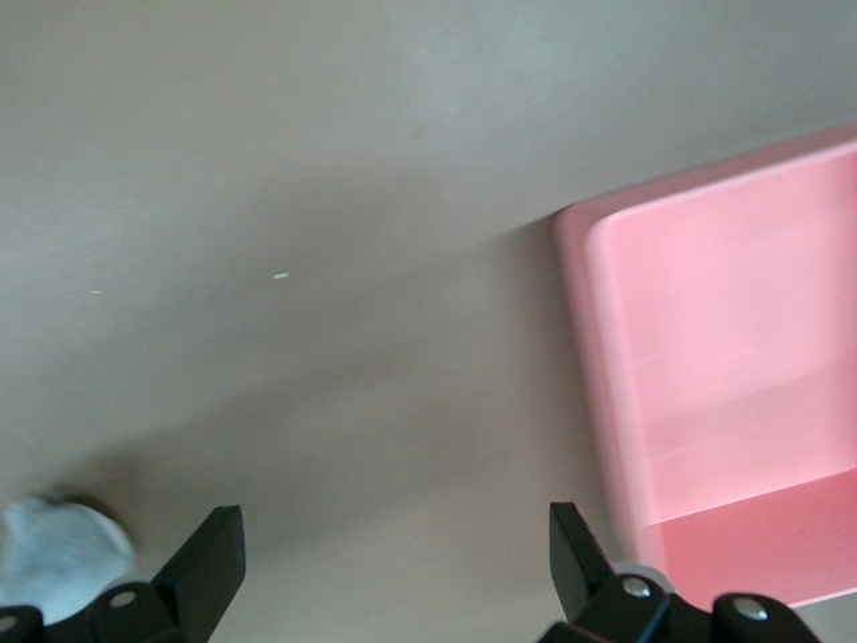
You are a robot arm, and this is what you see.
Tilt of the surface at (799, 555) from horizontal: 88°
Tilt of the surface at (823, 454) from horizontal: 1°
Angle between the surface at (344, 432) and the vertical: 90°
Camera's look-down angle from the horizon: 71°
